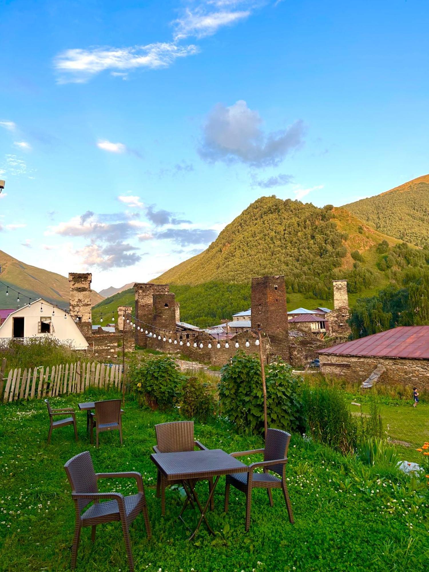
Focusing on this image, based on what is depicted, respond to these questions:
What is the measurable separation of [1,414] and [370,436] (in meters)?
8.23

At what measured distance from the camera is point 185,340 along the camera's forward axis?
22156 millimetres

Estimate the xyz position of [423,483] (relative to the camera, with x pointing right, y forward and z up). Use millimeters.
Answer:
(2870, 5160, -2717)

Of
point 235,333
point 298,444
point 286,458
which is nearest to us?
point 286,458

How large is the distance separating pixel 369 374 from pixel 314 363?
7.16 m

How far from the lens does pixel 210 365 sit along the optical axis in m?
22.9

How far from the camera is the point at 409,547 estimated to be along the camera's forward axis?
3.67 metres

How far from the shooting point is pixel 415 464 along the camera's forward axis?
6035 mm

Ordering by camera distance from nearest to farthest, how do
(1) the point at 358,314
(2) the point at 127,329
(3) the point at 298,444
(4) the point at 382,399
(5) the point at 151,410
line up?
(3) the point at 298,444, (5) the point at 151,410, (4) the point at 382,399, (2) the point at 127,329, (1) the point at 358,314

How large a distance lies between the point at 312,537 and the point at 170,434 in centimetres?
195

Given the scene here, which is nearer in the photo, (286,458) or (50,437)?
(286,458)

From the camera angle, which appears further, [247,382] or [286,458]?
[247,382]

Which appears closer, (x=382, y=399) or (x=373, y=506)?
(x=373, y=506)

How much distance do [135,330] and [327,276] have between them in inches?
2470

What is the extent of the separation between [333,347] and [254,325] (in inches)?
266

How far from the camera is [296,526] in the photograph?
403 centimetres

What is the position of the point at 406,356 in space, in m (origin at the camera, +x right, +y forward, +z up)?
(8.49, 16.58, -3.12)

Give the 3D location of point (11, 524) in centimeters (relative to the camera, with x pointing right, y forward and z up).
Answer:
(-225, 418, -265)

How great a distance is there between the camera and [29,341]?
51.7ft

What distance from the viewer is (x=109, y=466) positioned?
236 inches

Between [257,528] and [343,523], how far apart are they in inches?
38.5

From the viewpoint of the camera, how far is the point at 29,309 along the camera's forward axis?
20219 millimetres

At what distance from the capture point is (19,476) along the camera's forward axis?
5527 millimetres
